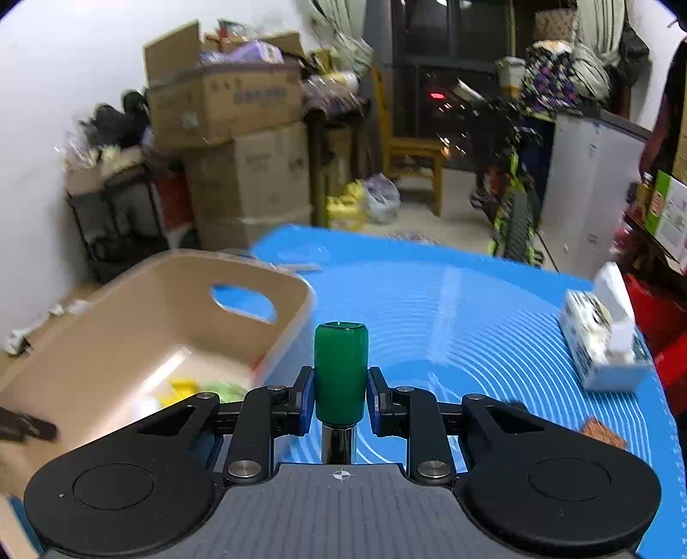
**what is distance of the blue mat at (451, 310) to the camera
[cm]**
40.5 cm

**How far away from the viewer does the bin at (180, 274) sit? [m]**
0.309 m

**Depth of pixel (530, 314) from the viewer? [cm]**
39.1 cm

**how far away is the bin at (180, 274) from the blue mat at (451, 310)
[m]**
0.331 m

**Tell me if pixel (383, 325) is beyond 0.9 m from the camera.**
no

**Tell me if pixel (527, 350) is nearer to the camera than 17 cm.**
no

